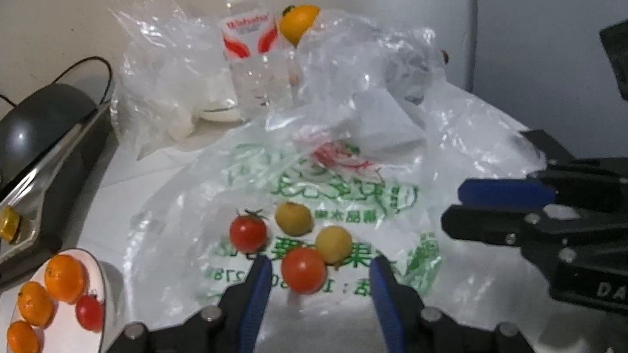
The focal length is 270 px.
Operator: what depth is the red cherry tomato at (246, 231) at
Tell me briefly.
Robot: Close to 17.9 cm.
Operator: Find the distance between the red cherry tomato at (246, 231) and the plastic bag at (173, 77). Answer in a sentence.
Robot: My estimate is 19.4 cm.
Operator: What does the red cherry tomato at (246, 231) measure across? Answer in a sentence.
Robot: I'd estimate 2.8 cm.
